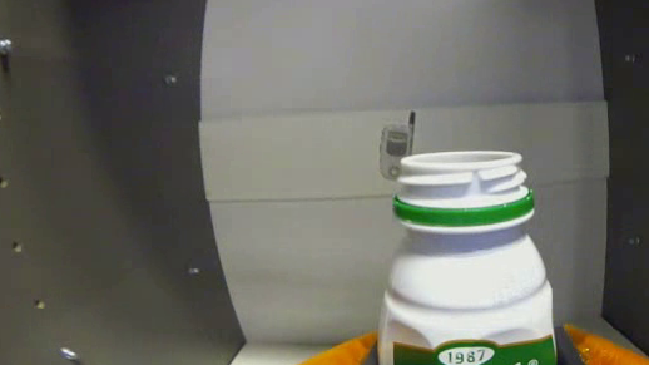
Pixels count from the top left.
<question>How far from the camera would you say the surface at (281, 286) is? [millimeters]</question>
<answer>336 mm</answer>
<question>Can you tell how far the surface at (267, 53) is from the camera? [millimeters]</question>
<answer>309 mm</answer>
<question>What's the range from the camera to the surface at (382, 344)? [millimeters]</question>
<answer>110 mm</answer>
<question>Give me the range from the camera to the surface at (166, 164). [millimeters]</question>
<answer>282 mm</answer>
